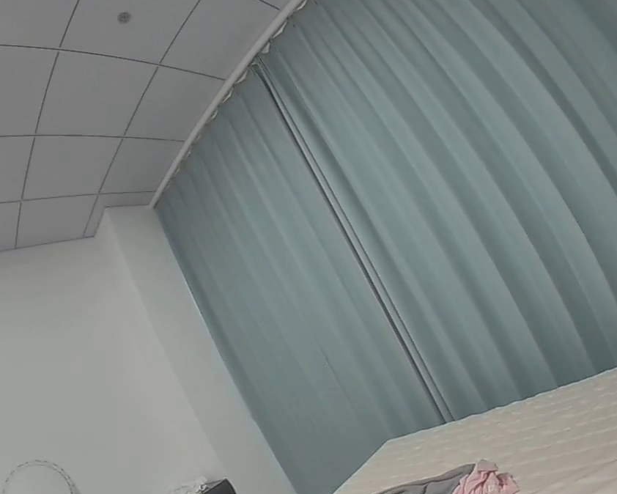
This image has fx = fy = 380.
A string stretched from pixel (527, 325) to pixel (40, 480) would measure 3.1 metres.
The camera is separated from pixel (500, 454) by 1.0 metres.
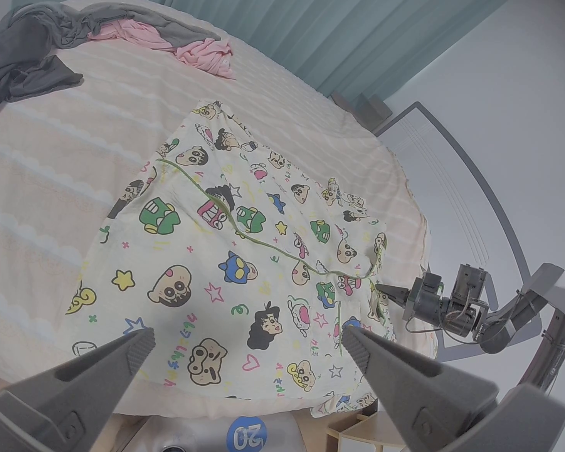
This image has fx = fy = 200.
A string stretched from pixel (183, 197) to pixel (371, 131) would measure 1.6 metres.
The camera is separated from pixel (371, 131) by 1.5 metres.
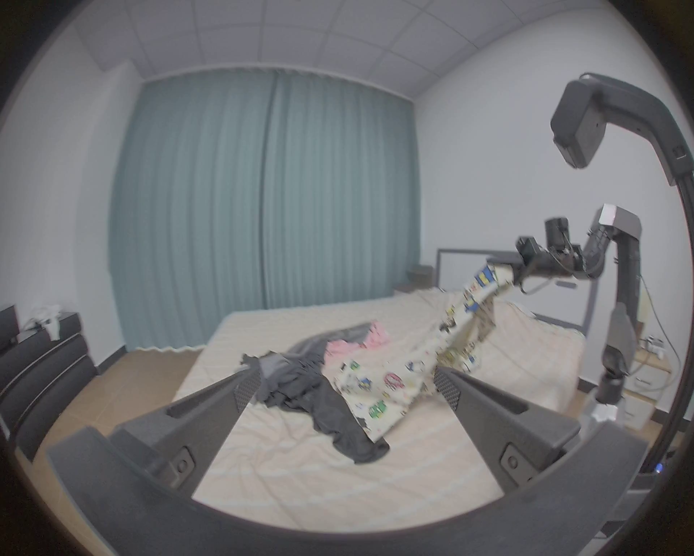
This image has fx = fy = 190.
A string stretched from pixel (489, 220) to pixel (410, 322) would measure 1.1 metres.
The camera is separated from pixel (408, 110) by 1.9 metres.
